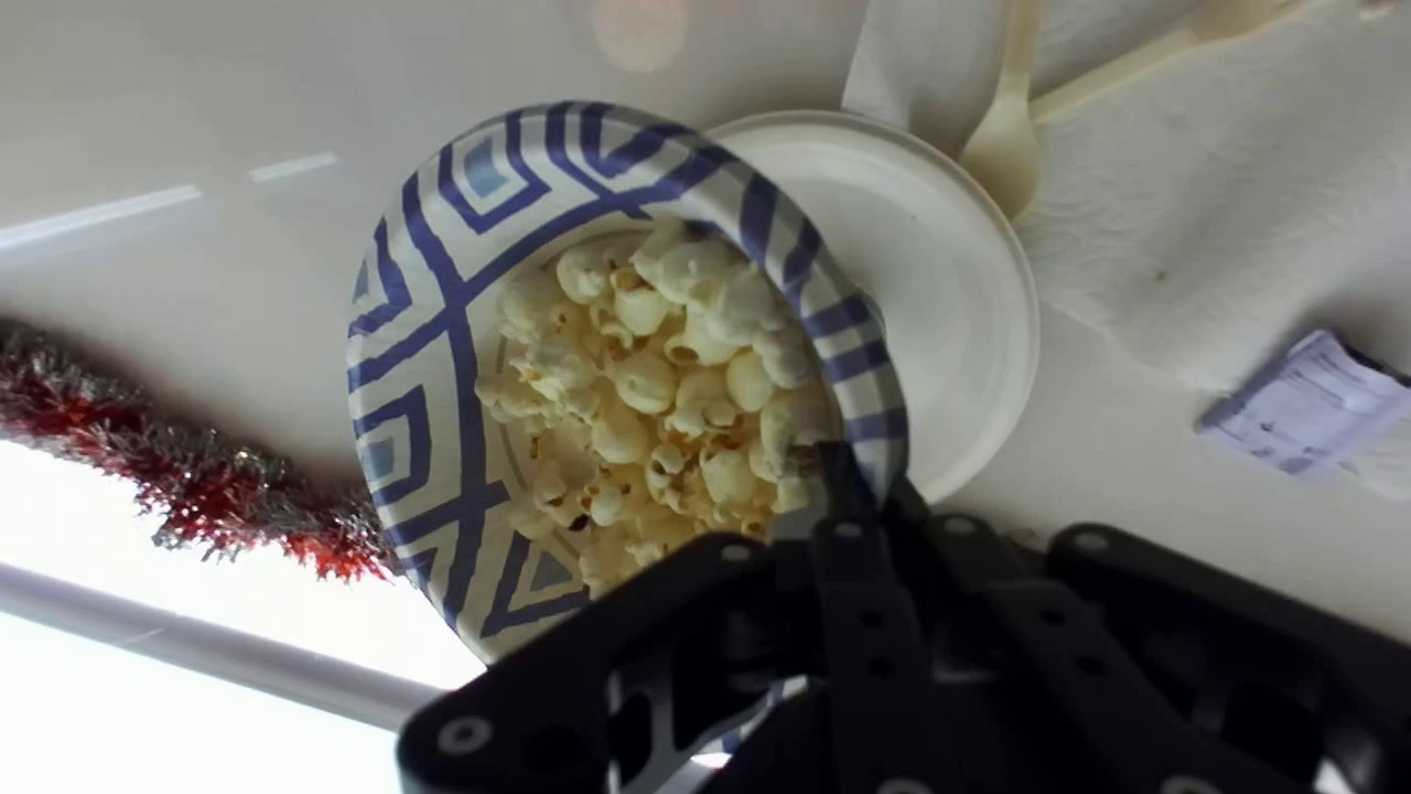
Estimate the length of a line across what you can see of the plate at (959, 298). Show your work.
Real size ≈ 18.2 cm
Opposite edges: (819, 112), (1009, 435)
Size in pixels = √((1009 - 819)² + (435 - 112)²) = 375 px
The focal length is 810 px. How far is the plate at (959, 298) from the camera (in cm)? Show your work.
Distance from the camera = focal length × real size / size in pixels = 810 × 18.2 / 375 = 39.3 cm
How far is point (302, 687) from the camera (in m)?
0.581
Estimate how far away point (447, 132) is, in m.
0.426
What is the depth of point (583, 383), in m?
0.207
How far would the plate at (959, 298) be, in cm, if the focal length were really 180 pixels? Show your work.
Distance from the camera = focal length × real size / size in pixels = 180 × 18.2 / 375 = 8.7 cm
